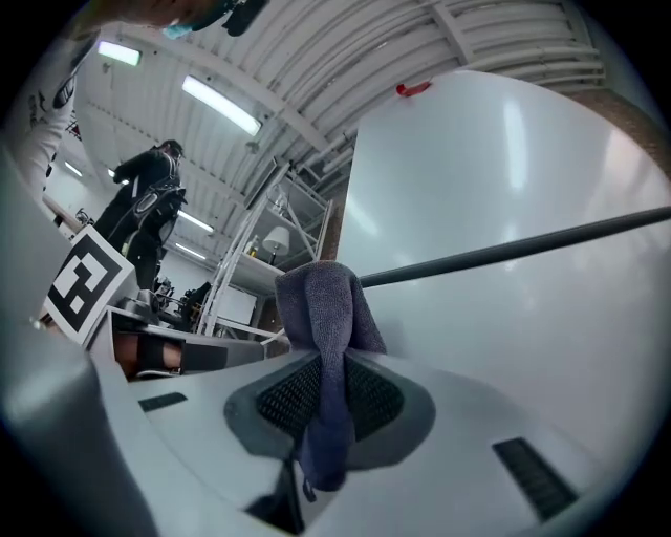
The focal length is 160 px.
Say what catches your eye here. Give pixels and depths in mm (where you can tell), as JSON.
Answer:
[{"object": "fridge", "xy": [504, 199]}, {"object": "cloth", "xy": [327, 314], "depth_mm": 104}]

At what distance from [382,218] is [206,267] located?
7.641m

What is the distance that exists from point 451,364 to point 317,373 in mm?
93

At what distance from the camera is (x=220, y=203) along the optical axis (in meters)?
2.986

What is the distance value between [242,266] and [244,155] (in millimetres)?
2173

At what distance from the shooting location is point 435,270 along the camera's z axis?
12.4 centimetres

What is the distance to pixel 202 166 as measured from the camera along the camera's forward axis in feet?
6.905

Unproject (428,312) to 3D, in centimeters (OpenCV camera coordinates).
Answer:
(7.6, 3.3, 11.5)

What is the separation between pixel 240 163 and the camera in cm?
212.2

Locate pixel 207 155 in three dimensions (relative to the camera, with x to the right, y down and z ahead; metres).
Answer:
(-2.183, -1.981, 1.931)

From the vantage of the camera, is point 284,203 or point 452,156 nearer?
point 452,156

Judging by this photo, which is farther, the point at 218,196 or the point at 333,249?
the point at 218,196

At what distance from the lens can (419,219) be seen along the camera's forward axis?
15.6 cm

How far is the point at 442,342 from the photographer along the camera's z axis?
0.321 feet

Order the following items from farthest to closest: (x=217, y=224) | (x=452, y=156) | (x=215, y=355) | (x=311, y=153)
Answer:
1. (x=217, y=224)
2. (x=311, y=153)
3. (x=452, y=156)
4. (x=215, y=355)

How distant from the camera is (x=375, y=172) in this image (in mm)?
261

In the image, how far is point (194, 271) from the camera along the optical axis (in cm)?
514.9
